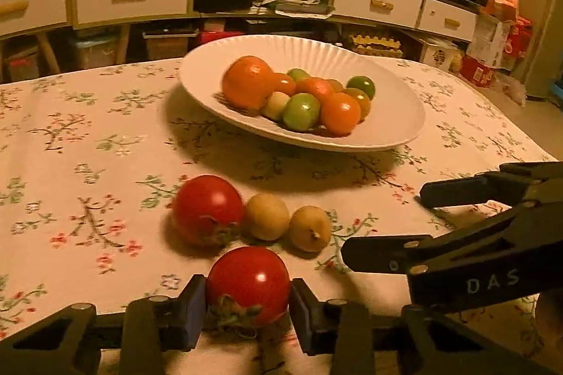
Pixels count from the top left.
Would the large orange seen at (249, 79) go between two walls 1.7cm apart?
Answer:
no
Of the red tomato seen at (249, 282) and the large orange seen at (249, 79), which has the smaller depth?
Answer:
The red tomato is closer.
